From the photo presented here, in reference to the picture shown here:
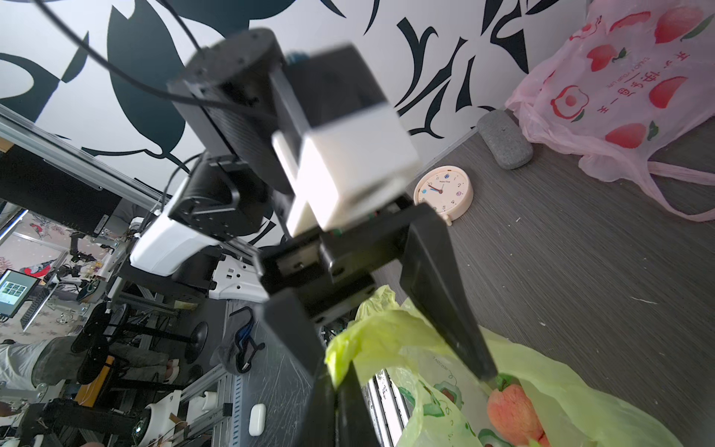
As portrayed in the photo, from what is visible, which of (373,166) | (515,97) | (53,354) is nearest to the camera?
(373,166)

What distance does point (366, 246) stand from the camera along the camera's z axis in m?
0.133

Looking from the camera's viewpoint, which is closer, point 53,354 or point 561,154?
point 561,154

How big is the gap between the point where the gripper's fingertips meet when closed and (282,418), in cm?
62.9

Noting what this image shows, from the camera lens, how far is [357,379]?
0.078 metres

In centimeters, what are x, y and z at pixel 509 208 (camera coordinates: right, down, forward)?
(32.0, -3.2, 48.5)

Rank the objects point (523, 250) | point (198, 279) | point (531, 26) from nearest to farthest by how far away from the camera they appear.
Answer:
1. point (198, 279)
2. point (523, 250)
3. point (531, 26)

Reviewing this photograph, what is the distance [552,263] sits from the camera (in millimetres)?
407

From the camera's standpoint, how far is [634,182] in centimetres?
38.6

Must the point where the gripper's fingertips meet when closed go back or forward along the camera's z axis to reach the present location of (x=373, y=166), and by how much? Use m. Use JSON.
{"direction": "back", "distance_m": 0.028}

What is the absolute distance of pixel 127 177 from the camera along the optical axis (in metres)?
0.558

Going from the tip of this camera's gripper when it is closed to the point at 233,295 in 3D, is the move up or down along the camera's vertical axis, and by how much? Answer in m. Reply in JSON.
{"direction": "down", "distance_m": 0.060}

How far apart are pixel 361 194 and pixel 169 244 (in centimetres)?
33.2

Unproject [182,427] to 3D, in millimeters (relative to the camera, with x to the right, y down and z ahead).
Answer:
(-491, 573, 760)

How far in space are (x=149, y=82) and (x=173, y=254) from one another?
332 mm

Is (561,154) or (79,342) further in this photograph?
(79,342)

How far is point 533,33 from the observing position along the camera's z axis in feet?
1.836

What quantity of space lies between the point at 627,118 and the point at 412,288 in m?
0.542

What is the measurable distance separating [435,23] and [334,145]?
0.599 m

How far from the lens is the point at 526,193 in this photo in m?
0.476

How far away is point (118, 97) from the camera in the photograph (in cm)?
45.9

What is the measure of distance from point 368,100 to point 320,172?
24 millimetres

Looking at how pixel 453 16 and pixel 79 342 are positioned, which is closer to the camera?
pixel 453 16

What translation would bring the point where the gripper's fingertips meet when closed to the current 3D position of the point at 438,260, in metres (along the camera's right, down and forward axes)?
(0.046, -0.034, 0.029)

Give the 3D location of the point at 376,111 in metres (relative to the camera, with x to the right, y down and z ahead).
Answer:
(0.009, -0.030, 0.071)

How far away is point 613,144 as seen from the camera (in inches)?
15.68

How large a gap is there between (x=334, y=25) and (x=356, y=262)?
497 mm
